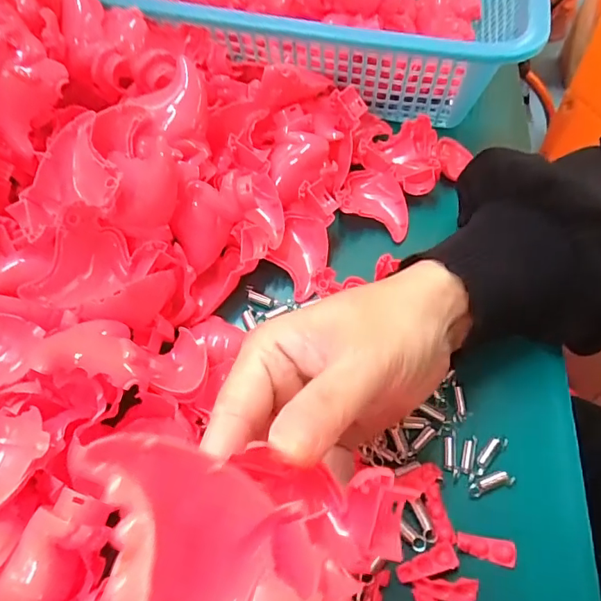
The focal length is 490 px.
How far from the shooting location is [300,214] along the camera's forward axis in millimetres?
342

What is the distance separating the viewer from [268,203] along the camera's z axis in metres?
0.33

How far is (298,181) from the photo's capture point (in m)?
0.34

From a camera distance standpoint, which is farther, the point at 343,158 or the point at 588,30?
the point at 588,30

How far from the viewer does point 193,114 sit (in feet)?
1.02

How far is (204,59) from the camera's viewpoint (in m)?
0.36

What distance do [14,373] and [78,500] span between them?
0.08 metres

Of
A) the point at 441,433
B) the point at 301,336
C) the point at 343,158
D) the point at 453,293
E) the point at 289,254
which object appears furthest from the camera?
the point at 343,158

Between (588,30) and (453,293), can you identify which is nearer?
(453,293)

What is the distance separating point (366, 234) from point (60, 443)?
23.6cm

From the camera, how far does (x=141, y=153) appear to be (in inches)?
11.44

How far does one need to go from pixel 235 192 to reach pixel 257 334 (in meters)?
0.13

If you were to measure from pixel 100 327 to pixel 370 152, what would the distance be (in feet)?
0.75

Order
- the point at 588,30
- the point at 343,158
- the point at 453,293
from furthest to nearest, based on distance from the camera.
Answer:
the point at 588,30 → the point at 343,158 → the point at 453,293

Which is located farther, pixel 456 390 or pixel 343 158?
pixel 343 158

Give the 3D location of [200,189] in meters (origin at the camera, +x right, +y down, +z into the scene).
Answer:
(-0.062, -0.069, 0.299)

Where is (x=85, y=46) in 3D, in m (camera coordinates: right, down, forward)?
(-0.143, -0.168, 0.323)

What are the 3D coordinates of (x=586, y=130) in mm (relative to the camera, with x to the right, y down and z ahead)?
(561, -334, 953)

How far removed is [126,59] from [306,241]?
0.17 m

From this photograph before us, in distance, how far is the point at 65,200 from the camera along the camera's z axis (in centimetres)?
28.1

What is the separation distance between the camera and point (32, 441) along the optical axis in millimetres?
218

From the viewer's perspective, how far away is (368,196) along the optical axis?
37.3cm

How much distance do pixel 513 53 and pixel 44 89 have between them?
0.972 ft
